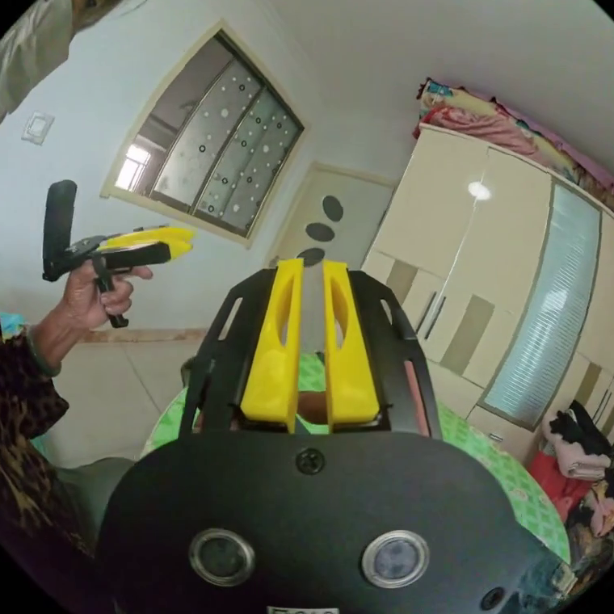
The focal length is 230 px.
the surface at (499, 163) camera distance - 102cm.
viewer distance to the surface at (397, 260) - 140cm.
camera range to the surface at (454, 330) - 121cm.
point-to-point distance the surface at (462, 115)–the surface at (462, 250) - 112cm.
farther from camera (the surface at (449, 434) vs the surface at (462, 115)) - The surface at (462, 115).
the surface at (257, 453) distance from viewpoint - 5cm.
